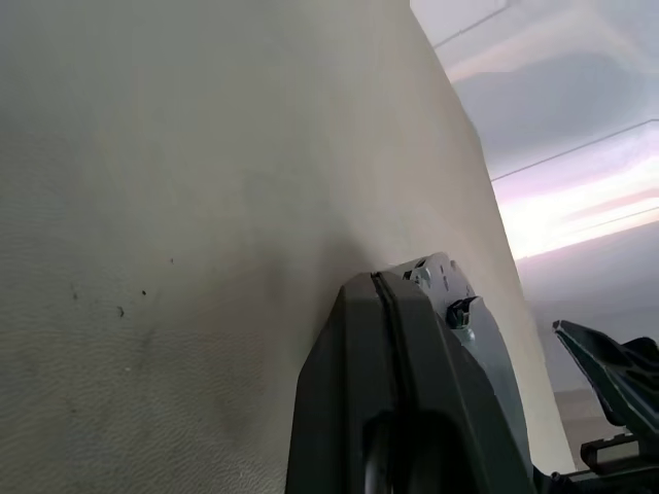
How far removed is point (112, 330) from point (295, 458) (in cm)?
3.6

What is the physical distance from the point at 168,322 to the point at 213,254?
0.058 feet

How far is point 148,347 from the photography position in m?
0.069

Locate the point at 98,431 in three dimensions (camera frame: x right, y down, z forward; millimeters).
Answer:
(-36, 29, 61)

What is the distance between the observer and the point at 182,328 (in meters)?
0.075

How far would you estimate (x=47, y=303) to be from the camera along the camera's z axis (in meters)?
0.061

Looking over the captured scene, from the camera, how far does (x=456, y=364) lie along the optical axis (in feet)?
0.206

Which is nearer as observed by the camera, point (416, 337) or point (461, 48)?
point (416, 337)

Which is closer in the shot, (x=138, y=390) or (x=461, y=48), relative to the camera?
(x=138, y=390)

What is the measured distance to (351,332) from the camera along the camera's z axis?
0.219ft

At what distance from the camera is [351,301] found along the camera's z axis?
0.073 meters

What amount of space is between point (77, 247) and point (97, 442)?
0.100 ft

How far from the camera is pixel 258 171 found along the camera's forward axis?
10.7 centimetres

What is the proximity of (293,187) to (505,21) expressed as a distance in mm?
570

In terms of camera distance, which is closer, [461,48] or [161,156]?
[161,156]

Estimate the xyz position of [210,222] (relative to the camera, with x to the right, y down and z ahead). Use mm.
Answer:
(-26, -5, 88)

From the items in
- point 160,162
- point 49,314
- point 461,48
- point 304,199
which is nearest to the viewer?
point 49,314

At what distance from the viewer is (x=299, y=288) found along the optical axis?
10.3 centimetres

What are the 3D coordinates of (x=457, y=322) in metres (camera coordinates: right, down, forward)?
(0.034, 0.021, 0.109)

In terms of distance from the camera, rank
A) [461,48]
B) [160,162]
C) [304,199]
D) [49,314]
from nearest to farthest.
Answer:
[49,314] < [160,162] < [304,199] < [461,48]

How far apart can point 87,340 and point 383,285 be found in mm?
52

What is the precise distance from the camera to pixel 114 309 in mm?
68
